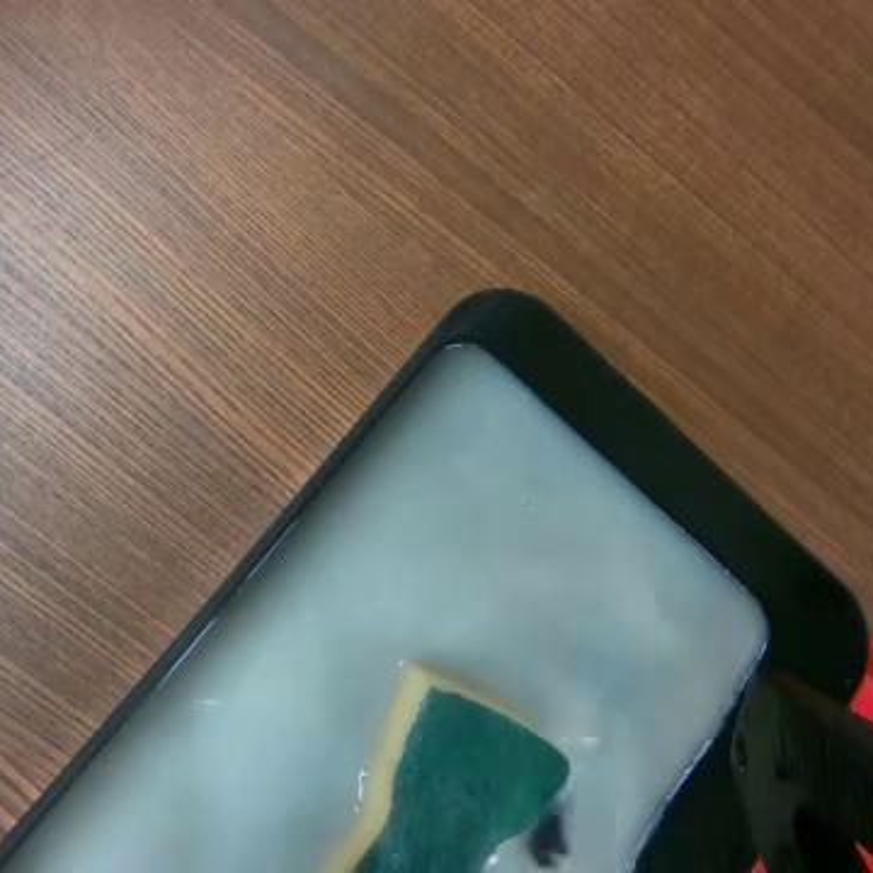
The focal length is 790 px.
depth from camera for the green sponge
A rough figure will do.
240 mm

How big is the sideways gap from the hand to the green sponge, and which way? A rough figure will do.
38 mm right

Vertically, in the tool's frame, how far is it from the tool tip's line to the green sponge? A rough figure will do.
126 mm down

